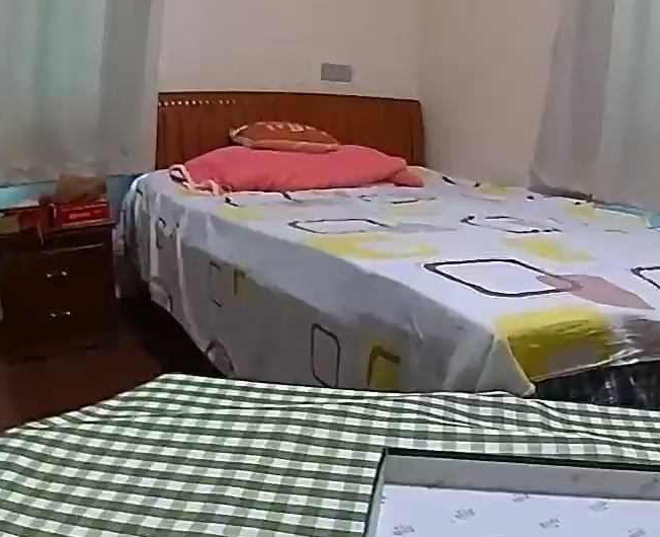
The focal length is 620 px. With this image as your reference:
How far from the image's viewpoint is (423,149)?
3.218m

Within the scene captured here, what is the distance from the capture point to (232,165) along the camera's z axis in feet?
7.687

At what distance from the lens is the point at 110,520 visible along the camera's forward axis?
1.553 feet

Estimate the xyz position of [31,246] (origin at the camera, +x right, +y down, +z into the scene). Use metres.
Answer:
(-1.061, -0.119, 2.053)

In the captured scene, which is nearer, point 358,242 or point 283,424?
point 283,424

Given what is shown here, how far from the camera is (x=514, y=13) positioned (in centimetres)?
259.3

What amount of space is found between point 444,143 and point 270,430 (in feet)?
8.678

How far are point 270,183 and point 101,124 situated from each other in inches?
30.37

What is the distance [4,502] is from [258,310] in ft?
2.939

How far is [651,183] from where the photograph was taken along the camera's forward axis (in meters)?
1.959

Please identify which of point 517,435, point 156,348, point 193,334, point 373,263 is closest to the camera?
point 517,435

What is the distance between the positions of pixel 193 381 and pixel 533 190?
6.793 ft

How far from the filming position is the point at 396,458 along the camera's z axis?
1.735 ft

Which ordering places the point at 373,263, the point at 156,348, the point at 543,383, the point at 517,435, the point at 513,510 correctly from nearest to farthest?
the point at 513,510
the point at 517,435
the point at 543,383
the point at 373,263
the point at 156,348

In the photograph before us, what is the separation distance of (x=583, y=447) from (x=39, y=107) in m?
2.329

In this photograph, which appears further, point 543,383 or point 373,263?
point 373,263

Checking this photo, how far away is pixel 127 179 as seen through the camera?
248.4 cm

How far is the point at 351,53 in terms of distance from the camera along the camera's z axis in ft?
9.854

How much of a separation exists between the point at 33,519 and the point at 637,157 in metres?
2.130

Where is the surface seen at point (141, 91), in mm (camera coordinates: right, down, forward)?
(-767, -734, 2392)

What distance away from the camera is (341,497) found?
0.513 m

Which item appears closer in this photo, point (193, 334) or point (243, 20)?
point (193, 334)

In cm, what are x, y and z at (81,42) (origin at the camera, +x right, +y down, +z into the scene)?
(-99.9, -93.7, 225.7)
